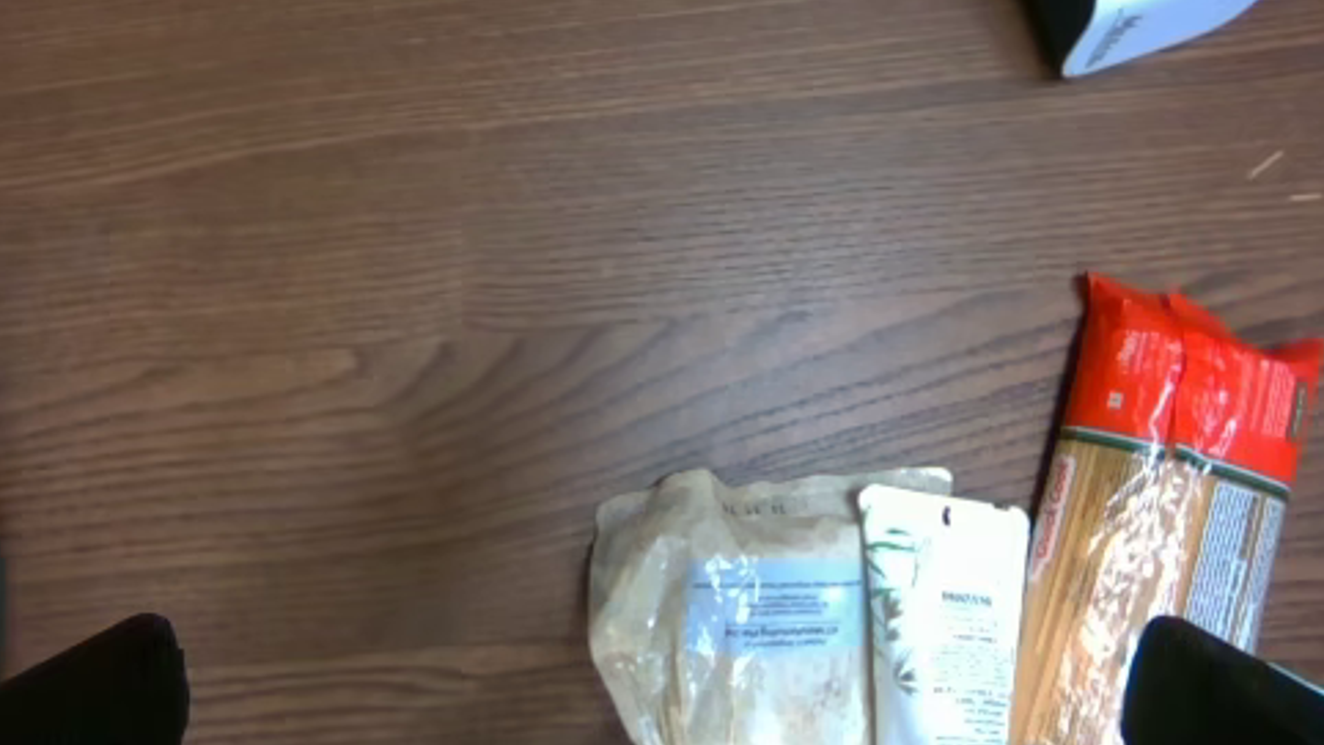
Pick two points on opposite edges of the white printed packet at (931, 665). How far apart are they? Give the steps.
Real size ≈ 5.2 cm
Opposite edges: (874, 665), (1014, 665)
Size in pixels = 1014 - 874 = 140 px
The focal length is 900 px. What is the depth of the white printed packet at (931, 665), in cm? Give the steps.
Depth = focal length × real size / size in pixels = 900 × 5.2 / 140 = 33.4 cm
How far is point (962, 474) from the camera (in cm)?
36.4
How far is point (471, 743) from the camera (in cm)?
35.0
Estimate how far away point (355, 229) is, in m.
0.375
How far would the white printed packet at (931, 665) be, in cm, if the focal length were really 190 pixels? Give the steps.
Depth = focal length × real size / size in pixels = 190 × 5.2 / 140 = 7.1 cm
